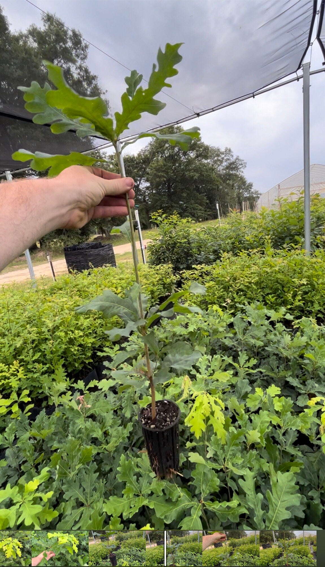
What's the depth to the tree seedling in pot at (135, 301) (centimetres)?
Roughly 54.0 centimetres from the viewpoint.
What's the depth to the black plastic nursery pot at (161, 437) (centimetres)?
Roughly 55.0 centimetres from the viewpoint.
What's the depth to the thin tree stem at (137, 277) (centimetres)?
Roughly 51.4 centimetres from the viewpoint.
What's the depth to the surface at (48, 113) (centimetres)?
Roughly 47.4 centimetres from the viewpoint.
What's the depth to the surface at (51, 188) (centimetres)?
Roughly 62.1 centimetres from the viewpoint.
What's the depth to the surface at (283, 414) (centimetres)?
Roughly 67.1 centimetres from the viewpoint.
